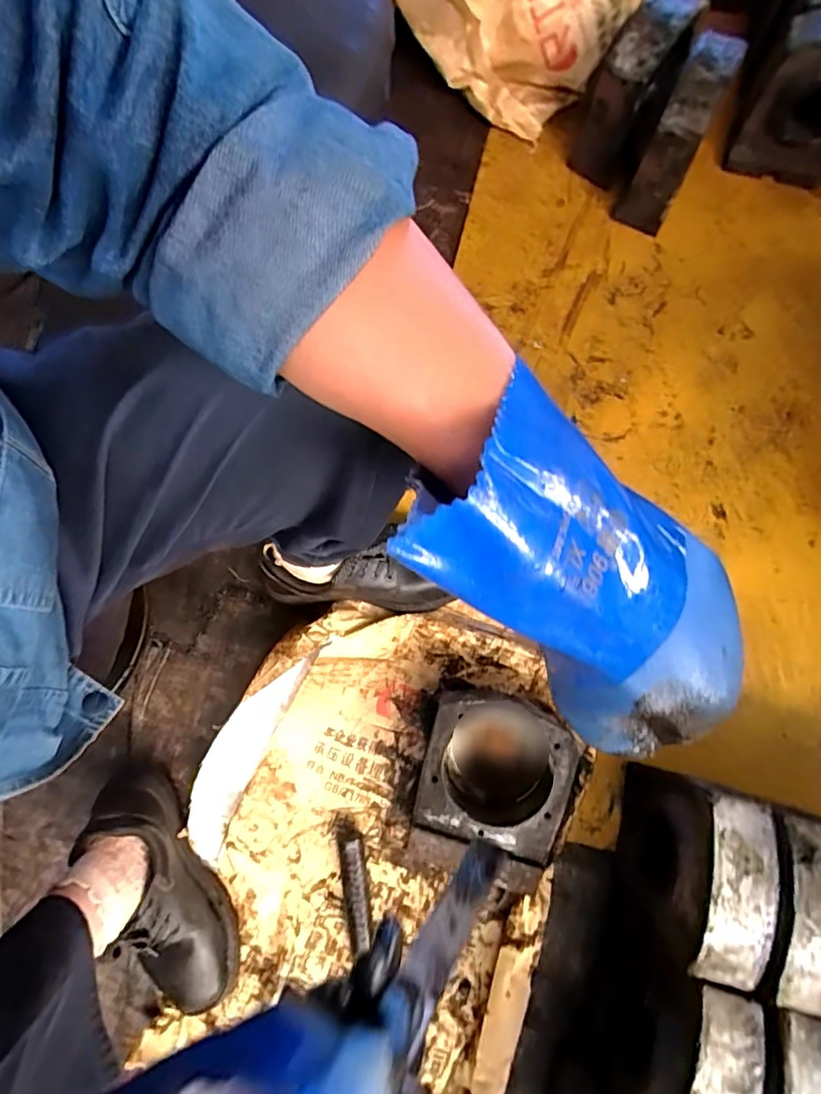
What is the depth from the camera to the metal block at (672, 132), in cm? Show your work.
Edges: (725, 32), (632, 228)
Actual span across the line of sight ~ 28.5 cm
Apparent span = sqrt((725 - 632)**2 + (228 - 32)**2) = 217 px
Focal length ~ 540 px
Depth = focal length * actual span / apparent span = 540 * 28.5 / 217 = 70.9 cm
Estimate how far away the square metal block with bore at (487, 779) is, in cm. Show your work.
Edges: (503, 694), (463, 849)
Actual span across the line of sight ~ 18.2 cm
Apparent span = sqrt((503 - 463)**2 + (849 - 694)**2) = 160 px
Depth = focal length * actual span / apparent span = 540 * 18.2 / 160 = 61.4 cm
